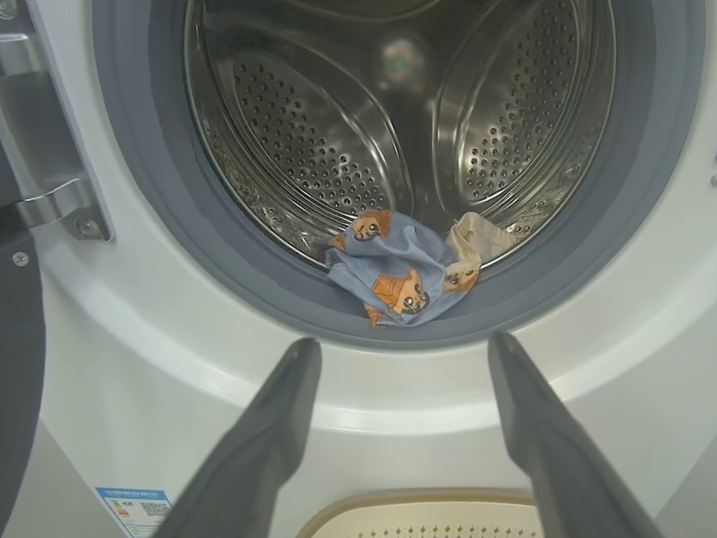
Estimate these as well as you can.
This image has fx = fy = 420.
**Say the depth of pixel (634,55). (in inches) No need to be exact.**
9

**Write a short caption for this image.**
A printed cloth rests at the mouth of an open washing machine.

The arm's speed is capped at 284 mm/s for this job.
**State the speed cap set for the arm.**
The arm's speed is capped at 284 mm/s.

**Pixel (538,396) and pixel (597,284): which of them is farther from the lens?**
pixel (597,284)

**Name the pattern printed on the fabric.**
Orange cartoon characters

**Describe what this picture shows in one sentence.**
A gripper's two dark fingers point toward an open white front-loading washing machine, where a blue cloth with orange cartoon figures lies over the lower edge of the opening.

